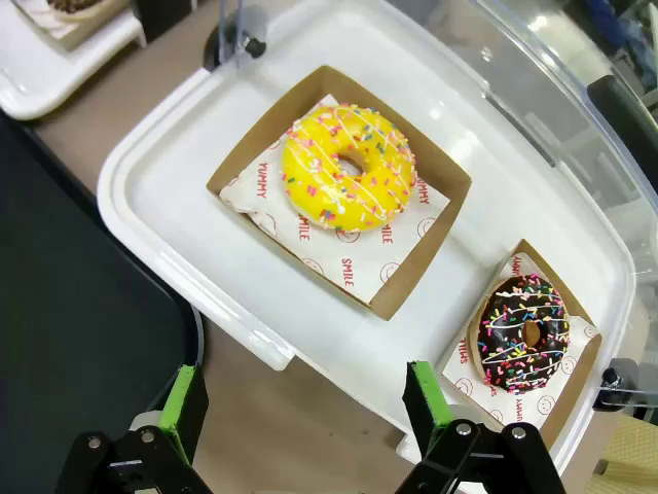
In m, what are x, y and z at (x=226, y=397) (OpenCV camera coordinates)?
(-0.069, 0.096, 0.231)

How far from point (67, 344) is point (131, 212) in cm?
10.5

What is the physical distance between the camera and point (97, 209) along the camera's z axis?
22.2cm

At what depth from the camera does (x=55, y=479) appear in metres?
0.186

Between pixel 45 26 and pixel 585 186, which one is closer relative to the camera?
pixel 45 26

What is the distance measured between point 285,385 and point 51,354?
171mm

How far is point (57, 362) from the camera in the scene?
20.4cm

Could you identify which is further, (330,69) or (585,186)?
(585,186)

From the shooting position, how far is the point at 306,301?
248mm

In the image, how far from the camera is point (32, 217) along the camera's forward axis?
21.4 centimetres

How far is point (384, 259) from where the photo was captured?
261 mm

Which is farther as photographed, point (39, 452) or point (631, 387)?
point (631, 387)

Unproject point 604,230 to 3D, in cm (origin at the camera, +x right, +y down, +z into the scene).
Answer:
(29.6, -2.6, 32.4)

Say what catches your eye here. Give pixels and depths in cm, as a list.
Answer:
- sprinkled chocolate donut [527, 332]: 24.6 cm

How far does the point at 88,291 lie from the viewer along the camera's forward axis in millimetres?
219

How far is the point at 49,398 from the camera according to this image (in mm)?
198

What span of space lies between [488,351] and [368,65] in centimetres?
25.2

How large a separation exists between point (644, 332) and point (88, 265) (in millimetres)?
585
